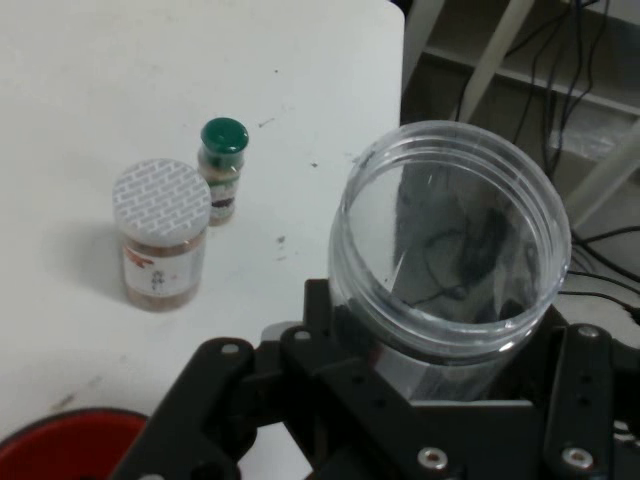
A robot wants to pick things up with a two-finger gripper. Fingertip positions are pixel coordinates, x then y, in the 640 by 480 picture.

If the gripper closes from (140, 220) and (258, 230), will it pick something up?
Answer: No

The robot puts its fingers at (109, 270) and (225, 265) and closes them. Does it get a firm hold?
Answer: No

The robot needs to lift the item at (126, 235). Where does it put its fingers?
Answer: [[98, 219], [222, 222]]

